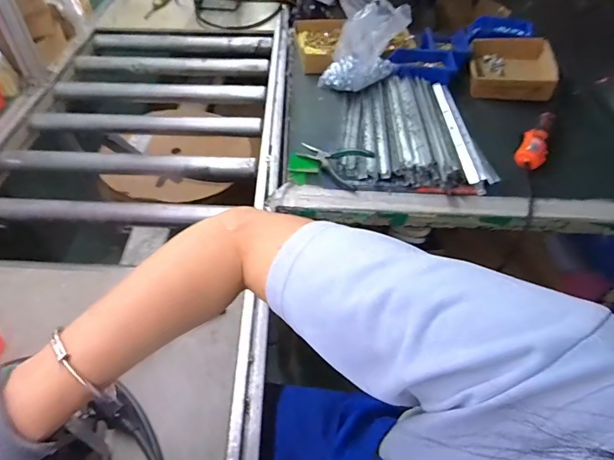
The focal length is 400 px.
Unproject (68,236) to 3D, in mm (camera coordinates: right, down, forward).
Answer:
(-830, 22, 1324)

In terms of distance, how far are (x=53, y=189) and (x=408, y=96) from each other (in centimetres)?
115.5

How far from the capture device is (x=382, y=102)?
91.6 cm

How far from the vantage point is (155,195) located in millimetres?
1044

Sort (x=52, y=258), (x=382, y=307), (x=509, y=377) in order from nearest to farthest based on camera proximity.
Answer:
(x=509, y=377), (x=382, y=307), (x=52, y=258)

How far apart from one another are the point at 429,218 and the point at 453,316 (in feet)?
1.910

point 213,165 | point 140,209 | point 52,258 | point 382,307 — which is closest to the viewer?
point 382,307

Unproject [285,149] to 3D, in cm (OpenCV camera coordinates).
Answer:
(-4.7, -17.5, 84.8)

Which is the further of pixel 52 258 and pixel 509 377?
pixel 52 258

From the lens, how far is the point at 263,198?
78.0 centimetres

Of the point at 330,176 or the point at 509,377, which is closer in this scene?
the point at 509,377

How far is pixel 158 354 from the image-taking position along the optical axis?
0.567 metres

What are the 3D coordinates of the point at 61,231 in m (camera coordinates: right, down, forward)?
(-0.845, 0.003, 1.309)

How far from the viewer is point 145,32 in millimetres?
1244

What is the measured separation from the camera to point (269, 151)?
0.869m

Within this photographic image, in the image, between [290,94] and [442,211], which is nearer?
[442,211]

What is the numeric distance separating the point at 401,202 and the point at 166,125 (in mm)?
625

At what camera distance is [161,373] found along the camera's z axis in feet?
1.823

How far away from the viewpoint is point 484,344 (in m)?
0.192

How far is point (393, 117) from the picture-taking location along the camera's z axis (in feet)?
2.869

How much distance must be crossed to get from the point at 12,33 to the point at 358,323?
1099 millimetres

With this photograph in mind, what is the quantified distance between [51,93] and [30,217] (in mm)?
474

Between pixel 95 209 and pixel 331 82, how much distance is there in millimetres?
622
